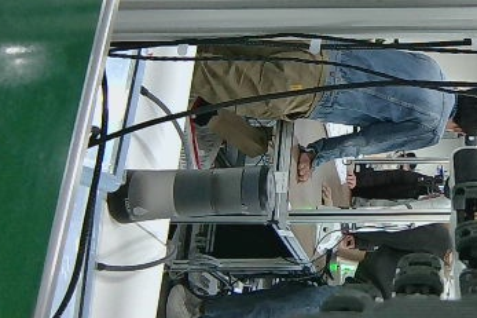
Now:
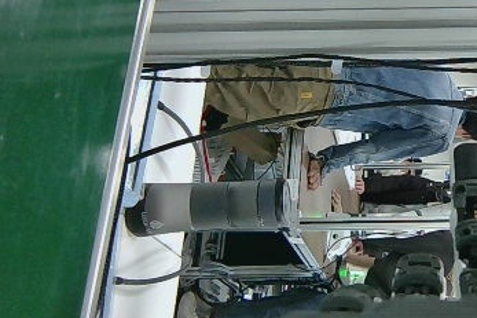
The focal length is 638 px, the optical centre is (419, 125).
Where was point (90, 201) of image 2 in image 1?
[52, 167]
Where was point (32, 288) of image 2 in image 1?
out of view
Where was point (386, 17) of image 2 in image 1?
out of view
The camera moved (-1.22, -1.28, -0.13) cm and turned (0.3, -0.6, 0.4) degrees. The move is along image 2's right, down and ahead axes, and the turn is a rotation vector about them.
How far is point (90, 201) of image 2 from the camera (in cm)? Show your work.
Same point in image 1: (52, 167)
Lens distortion: small
Without the rotation = (52, 167) rotated by (-0.3, 0.6, -0.4) degrees = (61, 173)
Disparity in x = 61 - 90 = -29 px
Pixels from centre = 61 - 419 = -358 px
Depth = (focal length * move right - pixels from centre * move ahead) / disparity = (638 * (-1.22) - (-358) * (-0.13)) / (-29) = (-778.36 - 46.54) / (-29) = -824.9 / (-29) = 28.4 cm
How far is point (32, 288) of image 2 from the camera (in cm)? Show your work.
Same point in image 1: out of view, so can't triangulate
Estimated depth ~ 23.2 cm
